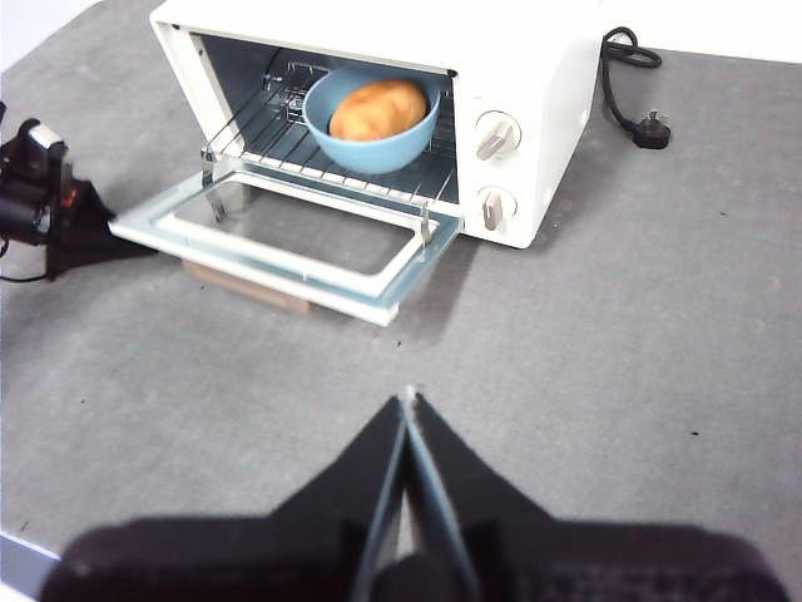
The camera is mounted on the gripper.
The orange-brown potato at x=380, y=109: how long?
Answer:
8.7 centimeters
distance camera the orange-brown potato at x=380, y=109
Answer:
48.2 centimeters
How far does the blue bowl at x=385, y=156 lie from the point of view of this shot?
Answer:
48.4 centimeters
